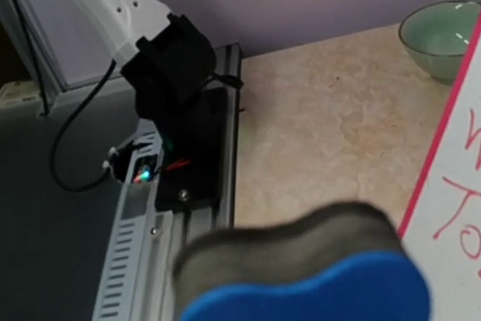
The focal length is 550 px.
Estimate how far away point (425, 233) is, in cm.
34.9
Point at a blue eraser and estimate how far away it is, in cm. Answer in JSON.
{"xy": [298, 308], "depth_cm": 7.3}
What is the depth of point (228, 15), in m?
0.778
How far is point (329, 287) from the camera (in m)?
0.073
